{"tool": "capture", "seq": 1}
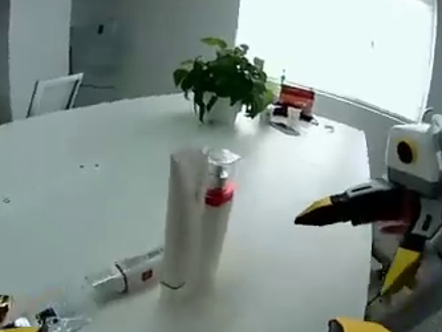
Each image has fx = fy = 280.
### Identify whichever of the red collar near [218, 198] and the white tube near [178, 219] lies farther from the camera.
red collar

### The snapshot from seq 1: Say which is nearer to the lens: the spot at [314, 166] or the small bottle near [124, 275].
small bottle near [124, 275]

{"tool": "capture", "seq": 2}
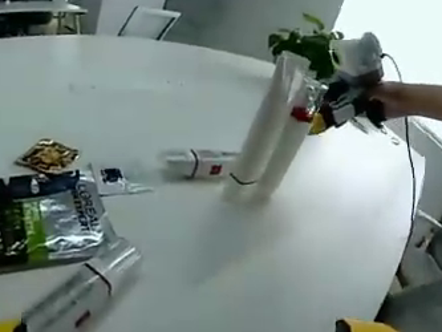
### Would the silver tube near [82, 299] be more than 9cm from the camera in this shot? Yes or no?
yes

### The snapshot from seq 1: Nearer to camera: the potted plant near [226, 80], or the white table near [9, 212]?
white table

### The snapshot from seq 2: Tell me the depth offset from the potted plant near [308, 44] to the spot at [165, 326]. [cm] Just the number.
-79.6

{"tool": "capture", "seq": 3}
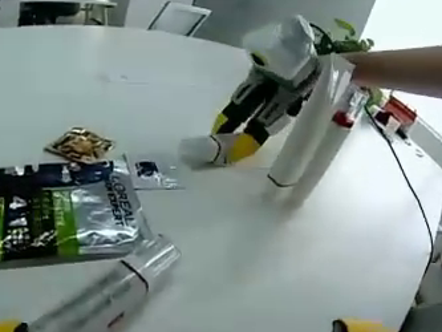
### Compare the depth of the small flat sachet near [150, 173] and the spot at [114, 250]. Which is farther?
small flat sachet near [150, 173]

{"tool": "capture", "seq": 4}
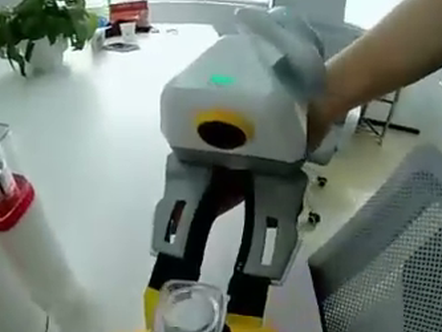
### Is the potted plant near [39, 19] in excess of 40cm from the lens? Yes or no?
yes

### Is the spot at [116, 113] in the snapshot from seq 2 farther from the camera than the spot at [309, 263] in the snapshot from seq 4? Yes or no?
yes

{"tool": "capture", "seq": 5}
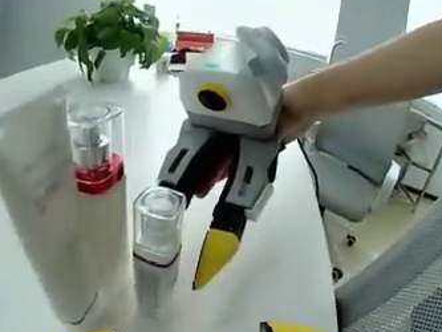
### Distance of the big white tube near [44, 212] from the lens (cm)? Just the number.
11.6

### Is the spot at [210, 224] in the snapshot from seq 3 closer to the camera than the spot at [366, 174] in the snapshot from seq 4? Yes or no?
yes

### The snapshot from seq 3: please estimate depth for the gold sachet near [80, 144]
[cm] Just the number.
29.9

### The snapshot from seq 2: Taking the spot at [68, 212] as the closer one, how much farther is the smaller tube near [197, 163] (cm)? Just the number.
11.3

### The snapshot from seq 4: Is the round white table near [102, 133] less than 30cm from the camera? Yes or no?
no

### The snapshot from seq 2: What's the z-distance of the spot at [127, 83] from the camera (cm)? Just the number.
58.0

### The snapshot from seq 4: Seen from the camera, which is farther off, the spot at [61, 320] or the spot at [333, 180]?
spot at [333, 180]

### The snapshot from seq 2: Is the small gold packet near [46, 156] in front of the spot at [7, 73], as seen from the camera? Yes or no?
yes

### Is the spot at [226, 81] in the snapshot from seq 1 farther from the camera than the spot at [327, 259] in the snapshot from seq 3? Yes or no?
yes

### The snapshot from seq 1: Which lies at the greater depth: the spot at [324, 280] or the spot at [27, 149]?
spot at [27, 149]

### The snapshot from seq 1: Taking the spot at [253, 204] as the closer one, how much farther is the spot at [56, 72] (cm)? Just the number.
197.3

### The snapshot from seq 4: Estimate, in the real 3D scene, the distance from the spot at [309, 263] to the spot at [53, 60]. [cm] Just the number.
90.2

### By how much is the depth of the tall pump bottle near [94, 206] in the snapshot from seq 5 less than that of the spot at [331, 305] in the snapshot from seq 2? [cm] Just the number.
9.8

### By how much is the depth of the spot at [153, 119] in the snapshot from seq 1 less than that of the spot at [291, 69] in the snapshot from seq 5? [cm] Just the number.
116.4

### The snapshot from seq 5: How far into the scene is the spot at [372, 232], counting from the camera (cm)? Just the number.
179.6

